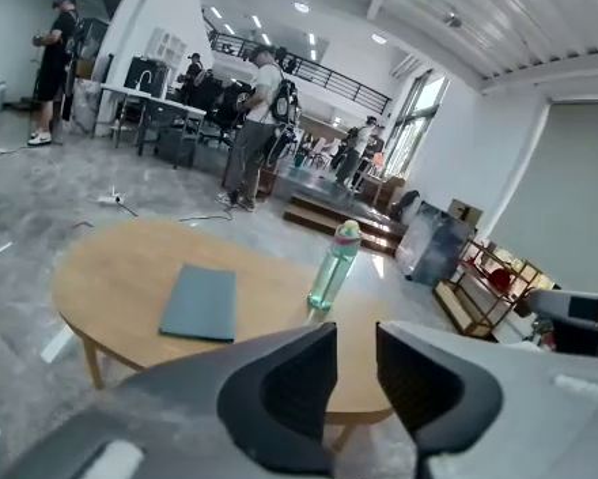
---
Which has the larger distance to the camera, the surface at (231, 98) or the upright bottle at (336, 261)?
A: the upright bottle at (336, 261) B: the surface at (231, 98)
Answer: B
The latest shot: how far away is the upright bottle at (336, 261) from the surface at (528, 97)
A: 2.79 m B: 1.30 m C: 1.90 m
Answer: A
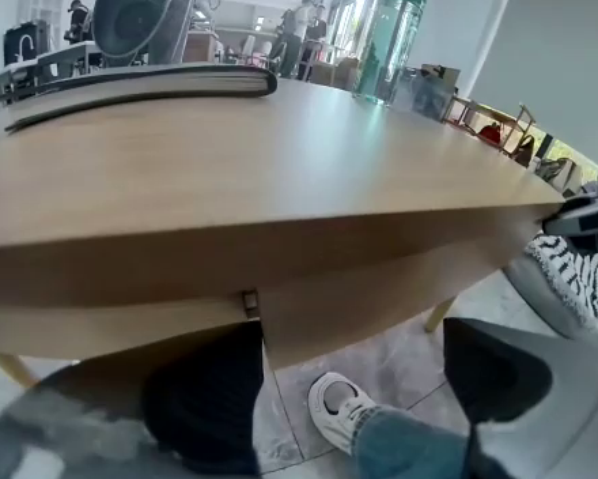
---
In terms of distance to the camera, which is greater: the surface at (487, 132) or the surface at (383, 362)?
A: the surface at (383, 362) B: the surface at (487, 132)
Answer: B
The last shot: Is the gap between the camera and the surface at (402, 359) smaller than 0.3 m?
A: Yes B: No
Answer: B
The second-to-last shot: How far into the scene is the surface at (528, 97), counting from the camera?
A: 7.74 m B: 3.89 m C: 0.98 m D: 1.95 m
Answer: C
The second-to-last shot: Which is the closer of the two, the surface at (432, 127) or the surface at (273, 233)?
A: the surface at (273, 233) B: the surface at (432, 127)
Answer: A
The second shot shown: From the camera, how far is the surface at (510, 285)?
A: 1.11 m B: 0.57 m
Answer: B
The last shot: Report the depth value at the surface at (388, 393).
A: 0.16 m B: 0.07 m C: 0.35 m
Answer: C
